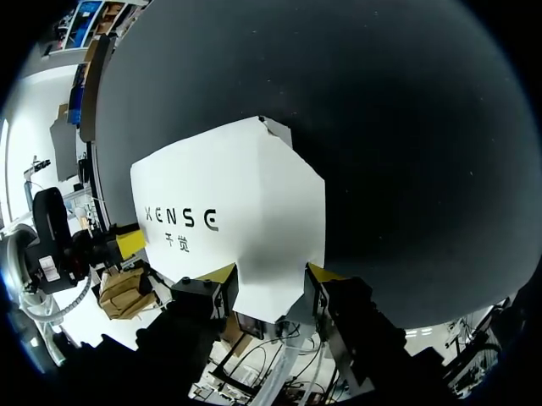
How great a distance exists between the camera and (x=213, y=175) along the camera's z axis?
114 mm

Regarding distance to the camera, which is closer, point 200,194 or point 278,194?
point 278,194

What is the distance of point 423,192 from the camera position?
9.0 cm

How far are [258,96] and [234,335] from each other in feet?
4.68

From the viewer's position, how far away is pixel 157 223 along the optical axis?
158mm

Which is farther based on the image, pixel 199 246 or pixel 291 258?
pixel 199 246

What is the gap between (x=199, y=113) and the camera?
15.0cm

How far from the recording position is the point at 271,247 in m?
0.11

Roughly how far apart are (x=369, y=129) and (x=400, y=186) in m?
0.04

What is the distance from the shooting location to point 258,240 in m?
0.11

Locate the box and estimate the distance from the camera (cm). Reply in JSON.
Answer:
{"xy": [229, 195], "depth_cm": 11.2}

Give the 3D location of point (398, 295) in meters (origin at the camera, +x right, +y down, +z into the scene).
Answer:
(0.113, 0.083, 0.115)

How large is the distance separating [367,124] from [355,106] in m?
0.01

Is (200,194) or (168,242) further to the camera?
(168,242)

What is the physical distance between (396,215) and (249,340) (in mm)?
1690

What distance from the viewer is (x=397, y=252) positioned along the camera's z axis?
109mm

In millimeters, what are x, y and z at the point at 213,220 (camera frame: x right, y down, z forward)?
(-42, 12, 122)

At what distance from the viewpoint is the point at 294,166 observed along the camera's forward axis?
0.310 feet
